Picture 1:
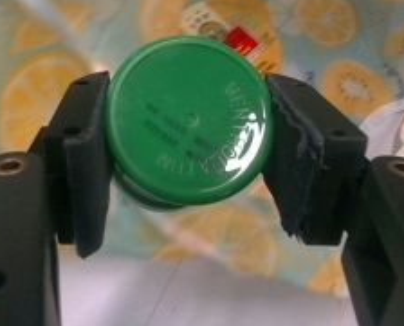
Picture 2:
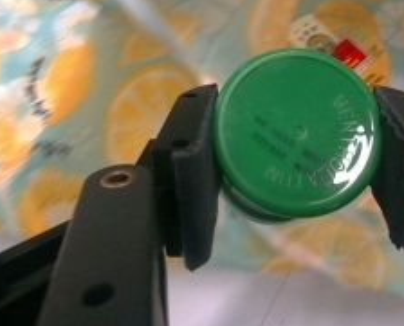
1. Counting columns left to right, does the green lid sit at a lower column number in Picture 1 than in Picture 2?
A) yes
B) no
A) yes
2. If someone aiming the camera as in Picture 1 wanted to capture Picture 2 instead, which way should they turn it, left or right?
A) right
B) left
B) left
